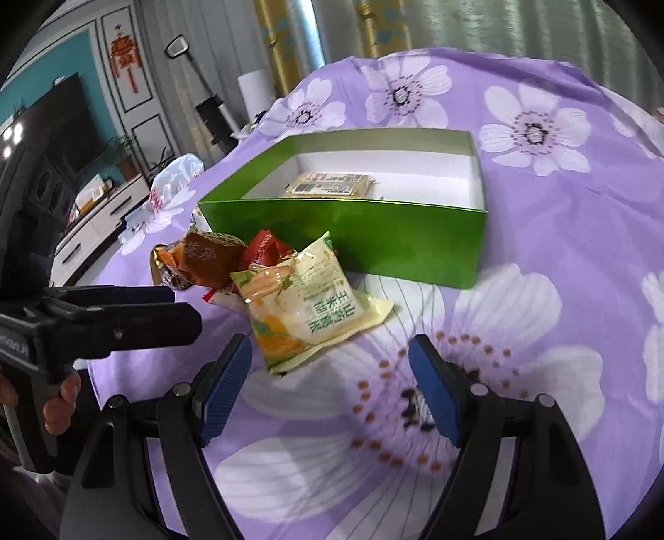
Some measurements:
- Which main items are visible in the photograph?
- An open box, several packaged snacks, a black gripper and a floral cloth
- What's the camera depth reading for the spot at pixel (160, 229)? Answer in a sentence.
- The range from the camera to the spot at pixel (160, 229) is 0.381 m.
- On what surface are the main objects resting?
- They rest on a purple cloth with a pattern of large white flowers.
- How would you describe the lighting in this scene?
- Bright and fairly even indoor lighting
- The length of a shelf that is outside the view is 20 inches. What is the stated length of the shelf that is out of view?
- 20 inches
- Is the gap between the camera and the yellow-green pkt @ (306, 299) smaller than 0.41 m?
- yep
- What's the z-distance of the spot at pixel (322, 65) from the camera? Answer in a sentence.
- Looking through the camera, the spot at pixel (322, 65) is about 0.857 m away.
